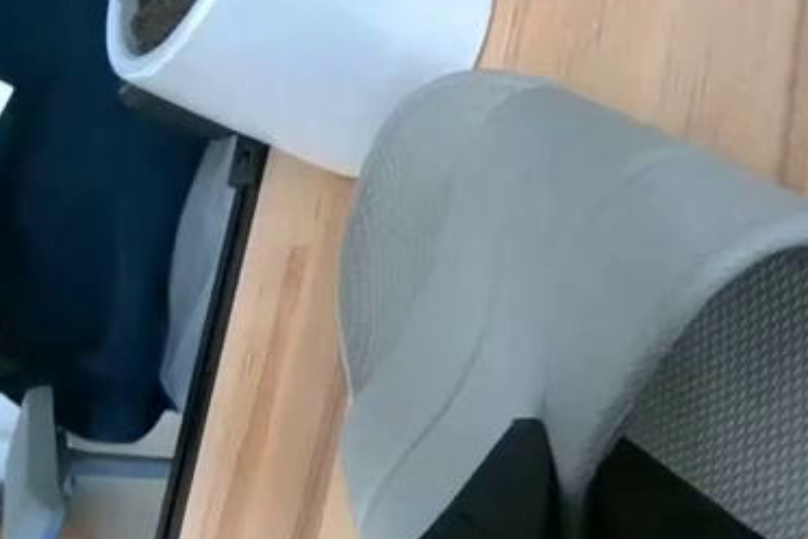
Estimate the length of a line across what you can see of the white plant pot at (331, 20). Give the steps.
Real size: about 10.5 cm
Opposite edges: (109, 56), (476, 56)
Apparent size = 476 - 109 = 367 px
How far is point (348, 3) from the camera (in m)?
0.178
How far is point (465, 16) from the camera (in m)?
0.201
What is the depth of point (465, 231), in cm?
13.2
